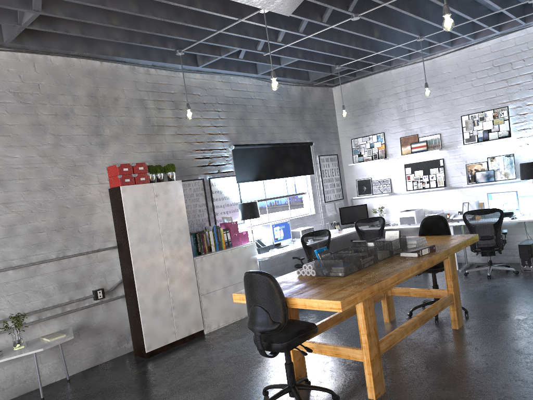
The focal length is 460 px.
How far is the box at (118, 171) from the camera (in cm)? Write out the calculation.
Endpoints: (107, 172), (132, 168)
True size ≈ 30.4 cm
Apparent size = sqrt((132 - 107)^2 + (172 - 168)^2) = 25 px
Depth = focal length * true size / apparent size = 460 * 30.4 / 25 = 559.4 cm
